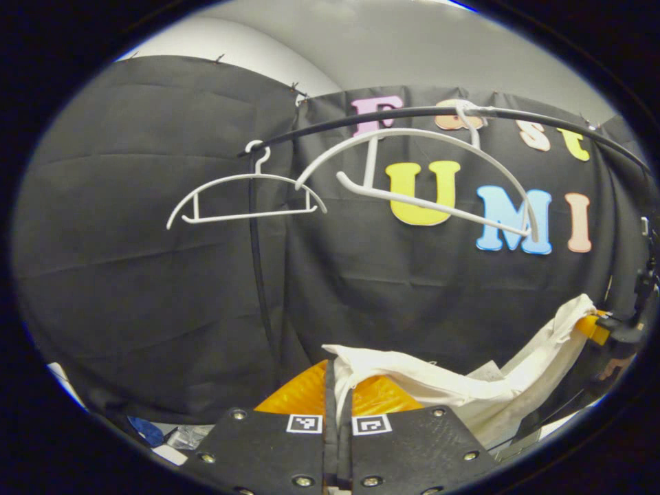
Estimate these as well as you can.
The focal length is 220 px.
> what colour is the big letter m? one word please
blue
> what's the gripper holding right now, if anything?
a piece of white cloth
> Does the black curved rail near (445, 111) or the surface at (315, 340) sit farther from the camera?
the surface at (315, 340)
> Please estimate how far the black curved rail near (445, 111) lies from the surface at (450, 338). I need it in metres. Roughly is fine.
0.93 m
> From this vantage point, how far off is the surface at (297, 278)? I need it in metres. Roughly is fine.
1.03 m
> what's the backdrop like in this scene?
it's black fabric hung up like a curtain, with colourful letters on it.
